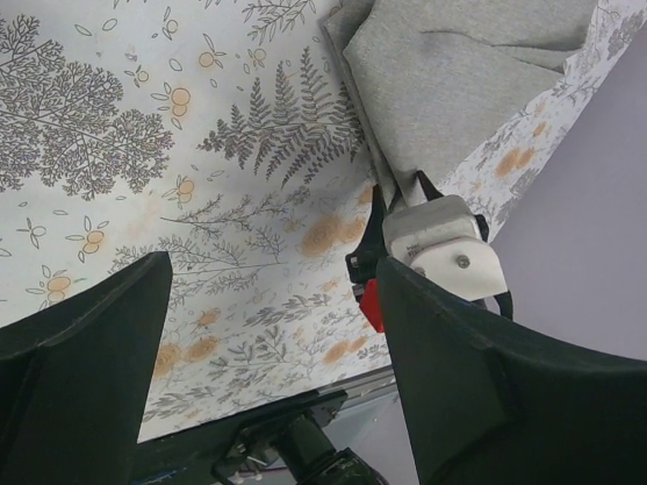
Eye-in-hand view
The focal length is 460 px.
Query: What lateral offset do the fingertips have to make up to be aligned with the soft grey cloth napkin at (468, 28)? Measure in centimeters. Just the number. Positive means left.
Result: -14.7
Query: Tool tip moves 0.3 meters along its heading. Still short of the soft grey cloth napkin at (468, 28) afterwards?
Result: no
